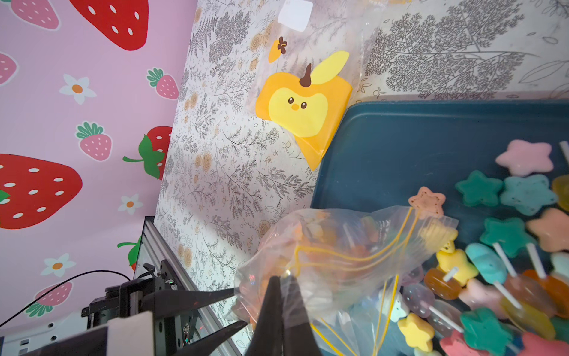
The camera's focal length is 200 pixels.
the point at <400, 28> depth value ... 0.203 meters
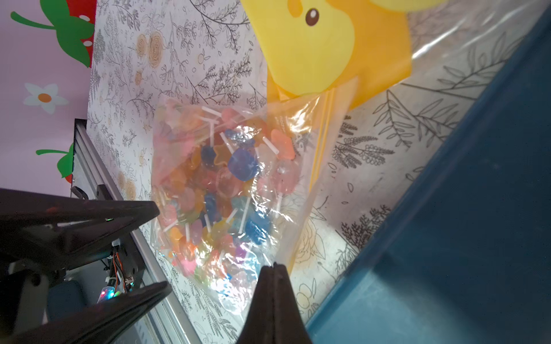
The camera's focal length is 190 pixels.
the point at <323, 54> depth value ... 0.102 meters
